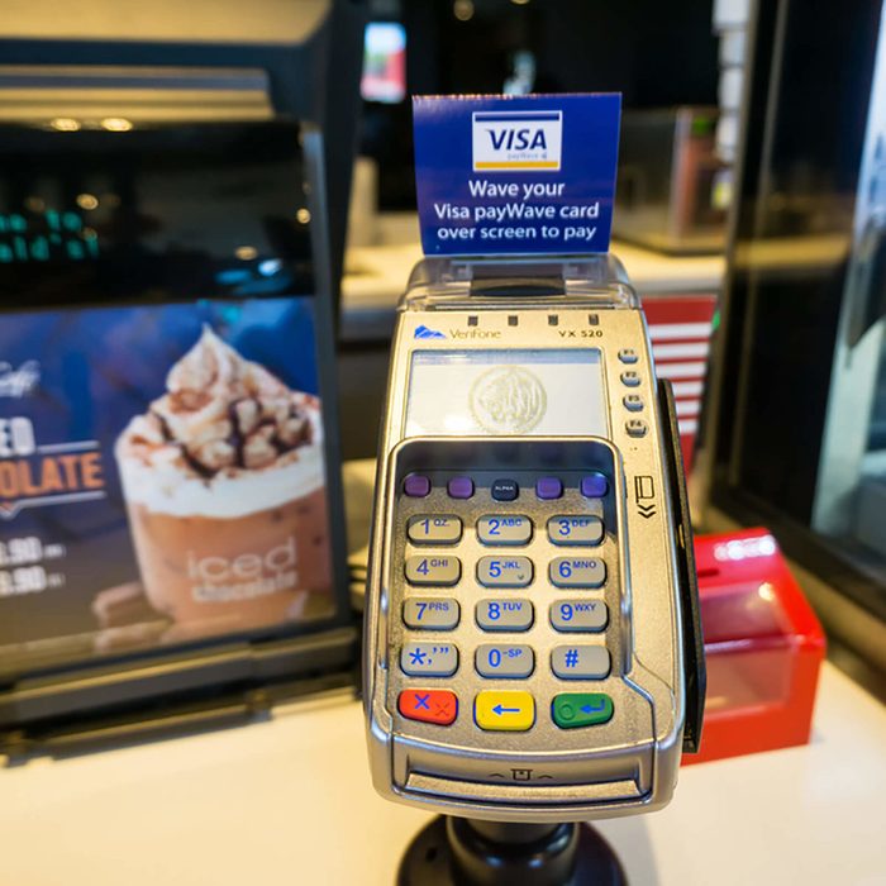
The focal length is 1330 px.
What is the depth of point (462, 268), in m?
0.501
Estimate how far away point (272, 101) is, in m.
0.583
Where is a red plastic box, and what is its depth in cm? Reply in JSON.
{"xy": [754, 648], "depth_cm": 55.1}
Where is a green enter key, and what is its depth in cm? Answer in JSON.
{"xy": [581, 709], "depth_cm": 41.7}
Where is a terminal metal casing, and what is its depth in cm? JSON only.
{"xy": [627, 553], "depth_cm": 43.7}
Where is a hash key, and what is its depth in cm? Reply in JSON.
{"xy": [581, 662], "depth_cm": 42.6}
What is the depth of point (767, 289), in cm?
70.8
